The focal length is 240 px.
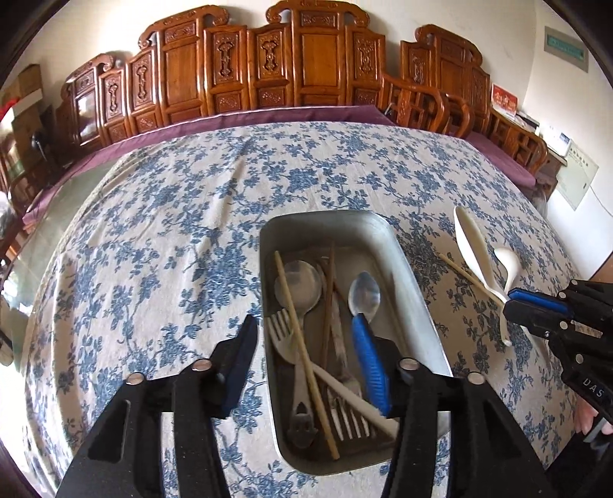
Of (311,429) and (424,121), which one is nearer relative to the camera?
(311,429)

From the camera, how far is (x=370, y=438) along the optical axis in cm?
13.6

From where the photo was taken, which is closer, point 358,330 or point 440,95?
point 358,330

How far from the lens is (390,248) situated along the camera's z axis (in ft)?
0.697

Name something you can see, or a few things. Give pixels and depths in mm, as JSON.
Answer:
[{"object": "blue flowered cloth", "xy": [172, 215], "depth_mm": 299}, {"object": "metal tray", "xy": [406, 269], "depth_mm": 184}]

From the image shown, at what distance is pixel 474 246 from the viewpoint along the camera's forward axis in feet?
0.398

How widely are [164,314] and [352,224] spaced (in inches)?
8.36

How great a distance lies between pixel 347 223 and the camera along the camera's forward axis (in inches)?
9.05

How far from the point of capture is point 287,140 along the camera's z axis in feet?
1.464

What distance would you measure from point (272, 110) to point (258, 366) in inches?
42.58

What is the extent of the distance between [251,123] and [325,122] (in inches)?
17.48

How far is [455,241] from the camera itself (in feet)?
0.911

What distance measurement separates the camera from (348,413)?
5.80 inches

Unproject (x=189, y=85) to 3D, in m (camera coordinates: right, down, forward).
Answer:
(-0.587, -0.885, 0.832)

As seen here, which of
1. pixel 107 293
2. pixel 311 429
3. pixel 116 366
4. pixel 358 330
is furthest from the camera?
pixel 107 293

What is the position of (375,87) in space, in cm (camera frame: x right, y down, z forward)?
(36.0, -89.8, 94.4)

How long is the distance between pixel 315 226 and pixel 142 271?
21.3 centimetres

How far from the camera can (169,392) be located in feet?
0.208
